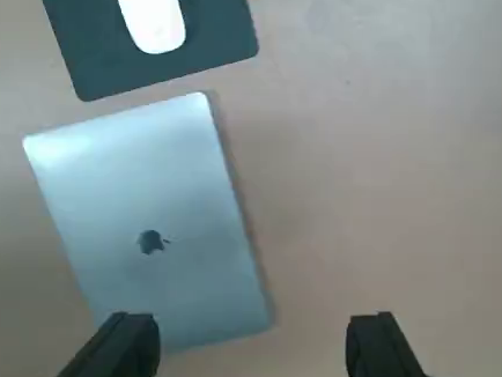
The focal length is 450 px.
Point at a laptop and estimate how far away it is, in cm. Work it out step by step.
Position in the image: (135, 185)
Opposite edges: (113, 114), (182, 348)
Size in pixels = √((182 − 113)² + (348 − 114)²) = 244 px
Real size ≈ 30.2 cm
Depth = focal length × real size ÷ size in pixels = 450 × 30.2 ÷ 244 = 55.7 cm
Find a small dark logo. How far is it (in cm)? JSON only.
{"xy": [152, 242], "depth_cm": 53.5}
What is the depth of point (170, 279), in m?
0.547
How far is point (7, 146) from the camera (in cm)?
50.8
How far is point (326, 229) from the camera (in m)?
0.535
